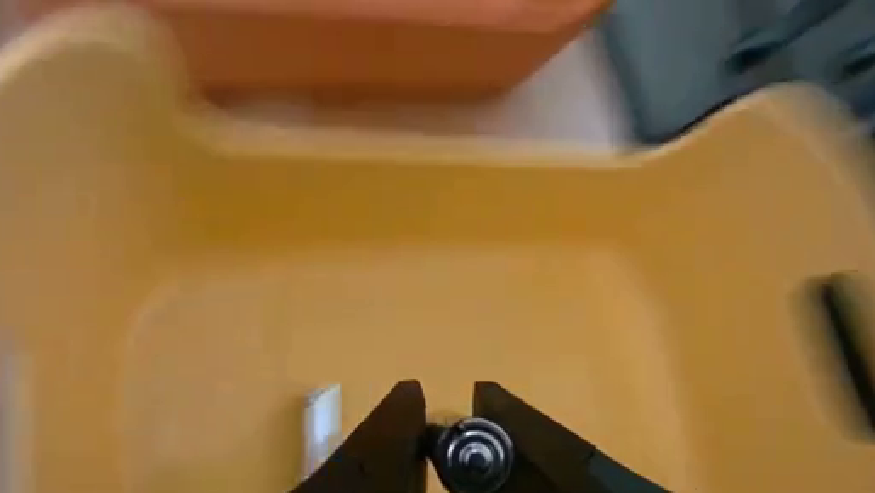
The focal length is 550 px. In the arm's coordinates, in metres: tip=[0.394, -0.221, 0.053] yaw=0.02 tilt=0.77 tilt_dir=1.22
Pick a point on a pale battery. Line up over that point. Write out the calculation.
Pale battery: pixel (320, 424)
Where the gripper would land: (369, 442)
Offset right in the picture: about -0.014 m
Offset up in the picture: about 0.004 m
Picture right, in the arm's axes = (cos(yaw), sin(yaw)) = (cos(0.02), sin(0.02)) = (1.000, 0.020)
Picture up, in the arm's axes = (-sin(yaw), cos(yaw)) = (-0.020, 1.000)
Move = offset right * picture right + offset up * picture up = -0.014 * (1.000, 0.020) + 0.004 * (-0.020, 1.000) = (-0.014, 0.004) m
Target = tip + move = (0.394, -0.221) + (-0.014, 0.004) = (0.380, -0.217) m
Distance to move = sqrt((-0.014)^2 + 0.004^2) = 0.015 m
Lined up before the move (within 0.02 m)? 0.015 < 0.02, so yes
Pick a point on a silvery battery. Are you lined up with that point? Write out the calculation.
Silvery battery: pixel (473, 458)
Where the gripper would land: (369, 442)
Offset right in the picture: about -0.008 m, ignoring height (the point only appears right of the landing spot because of the viewpoint)
Offset up in the picture: about -0.013 m
Picture right, in the arm's axes = (cos(yaw), sin(yaw)) = (cos(0.02), sin(0.02)) = (1.000, 0.020)
Picture up, in the arm's axes = (-sin(yaw), cos(yaw)) = (-0.020, 1.000)
Move = offset right * picture right + offset up * picture up = -0.008 * (1.000, 0.020) + (-0.013) * (-0.020, 1.000) = (-0.008, -0.013) m
Target = tip + move = (0.394, -0.221) + (-0.008, -0.013) = (0.386, -0.234) m
Distance to move = sqrt((-0.008)^2 + (-0.013)^2) = 0.015 m
Lined up (within 0.02 m)? 0.015 < 0.02, so yes
